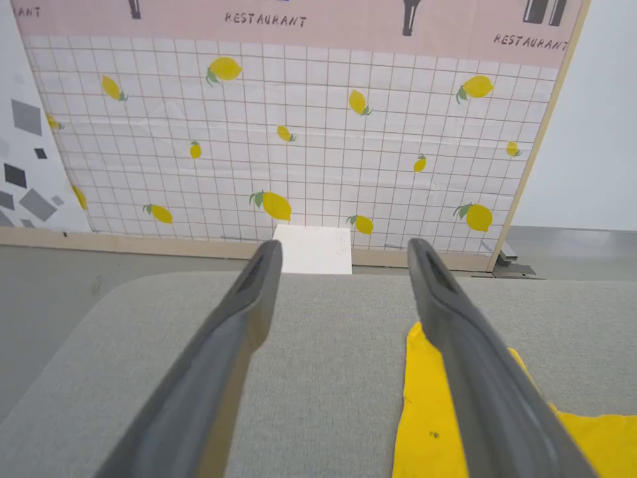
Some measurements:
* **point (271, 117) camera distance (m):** 0.789
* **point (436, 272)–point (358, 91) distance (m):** 0.753
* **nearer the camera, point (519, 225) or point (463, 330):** point (463, 330)
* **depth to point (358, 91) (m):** 0.747
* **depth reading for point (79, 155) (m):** 0.865
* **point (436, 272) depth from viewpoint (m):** 0.089
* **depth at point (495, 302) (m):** 0.416
